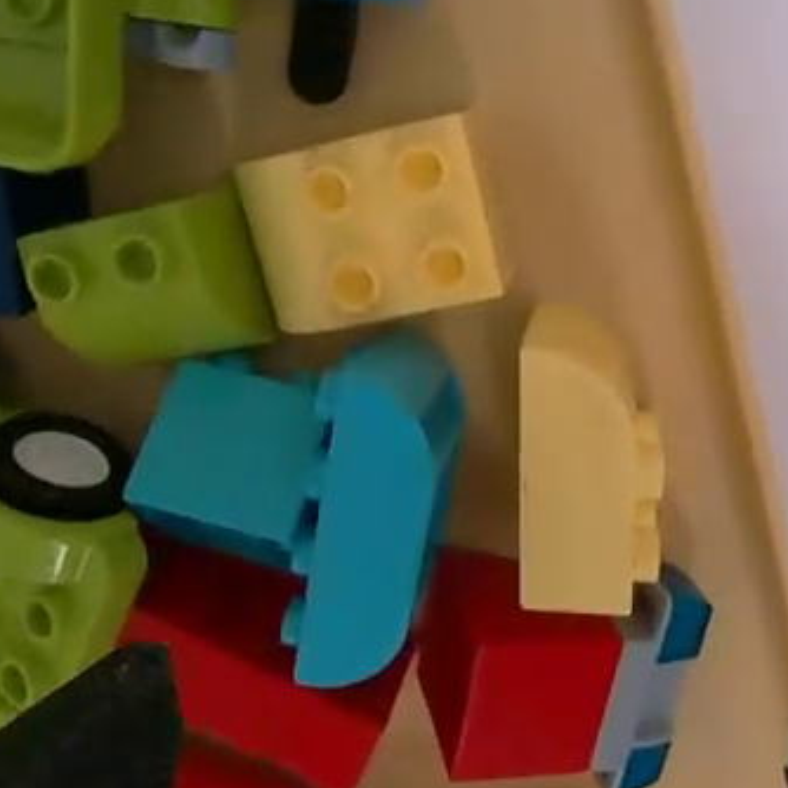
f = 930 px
Getting the TCP in line with the tray seen at (574, 79) takes 15 millimeters to the right and 44 millimeters up.
For the fingertips to be even with the tray seen at (574, 79), the arm must advance 99 millimeters.
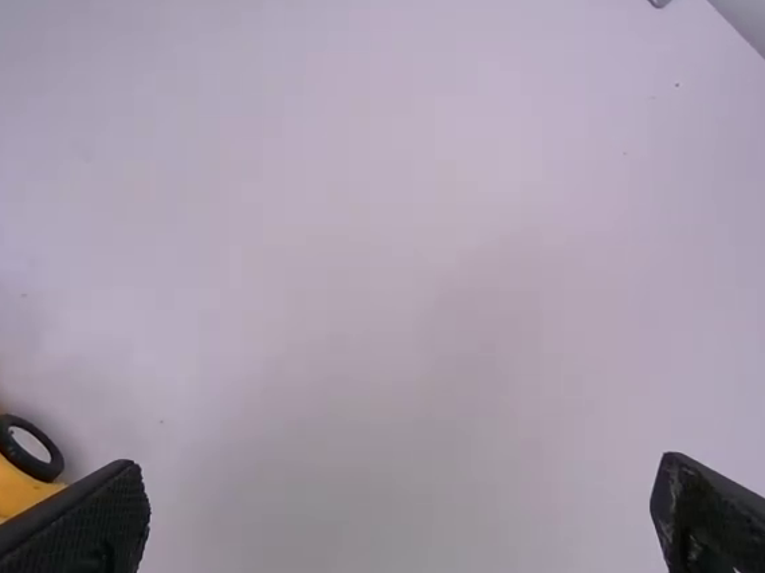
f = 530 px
For the fingertips to be even with the car seen at (3, 470), the arm must advance 43 millimeters.
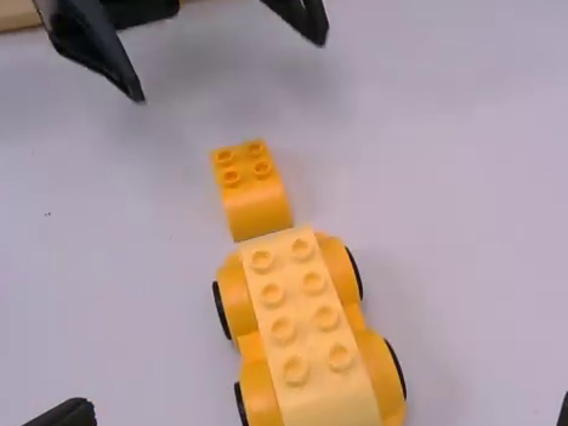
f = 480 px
For the fingertips to be even with the block, the arm must advance 157 millimeters.
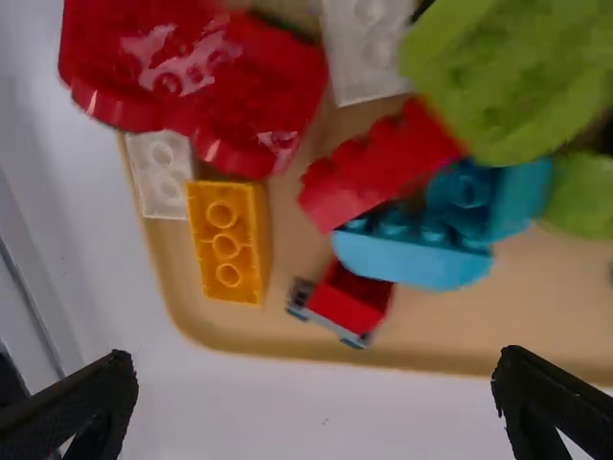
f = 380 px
For the fingertips to be even with the yellow-orange brick seen at (228, 241), the arm must advance 93 millimeters.
